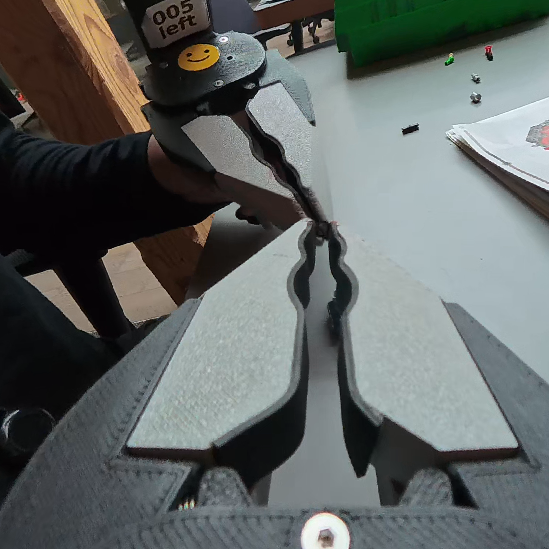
Prompt: depth from camera for the green bin seen at column 452, row 1
In m, please. Format: JSON
Response: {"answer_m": 0.480}

Prompt: depth from camera for the point at column 210, row 353
In m, please. Format: JSON
Response: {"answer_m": 0.084}

Prompt: depth from camera for the point at column 463, row 418
In m, please. Format: JSON
Response: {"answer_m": 0.066}

Prompt: depth from camera for the point at column 411, row 298
In m, please. Format: JSON
Response: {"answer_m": 0.094}

Prompt: depth from camera for the point at column 458, row 82
In m, please. Format: JSON
Response: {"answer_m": 0.417}

Prompt: depth from camera for the point at column 327, row 115
In m, please. Format: JSON
Response: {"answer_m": 0.472}

Prompt: Tell me how far into the scene the point at column 449, row 273 sits, measured from the camera. In m, please. Format: JSON
Response: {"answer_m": 0.228}

Prompt: Distance, the point at column 458, row 82 to the green bin seen at column 452, row 1 in m? Format: JSON
Response: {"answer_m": 0.153}

